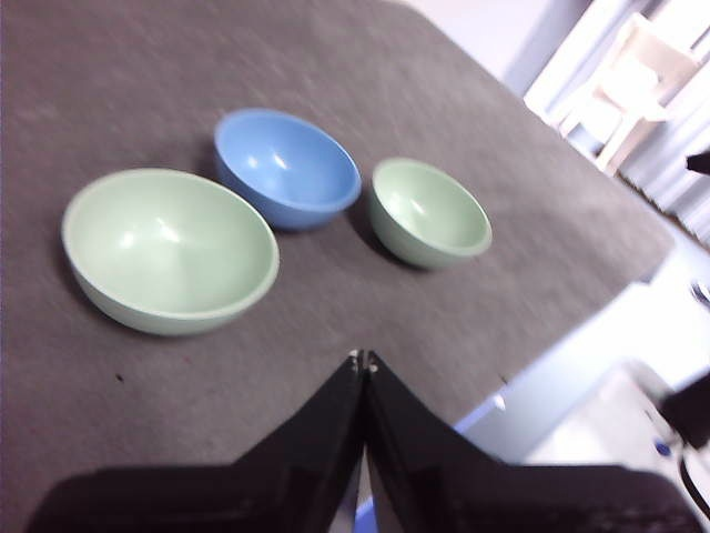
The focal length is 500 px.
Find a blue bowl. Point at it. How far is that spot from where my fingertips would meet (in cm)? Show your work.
Where the fingertips would meet: at (362, 369), depth ~ 13.3 cm
Blue bowl: at (282, 163), depth ~ 52.4 cm
Forward = object depth - fingertip depth = 52.4 - 13.3 = 39.1 cm
Right of the fingertips ~ -8.4 cm
Down from the fingertips ~ -13.5 cm
Straight-line distance = sqrt(forward**2 + right**2 + down**2) = sqrt(39.1**2 + (-8.4)**2 + (-13.5)**2) = 42.2 cm
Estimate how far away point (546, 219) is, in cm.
73.2
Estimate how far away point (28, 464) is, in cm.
27.0
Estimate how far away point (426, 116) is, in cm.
79.6
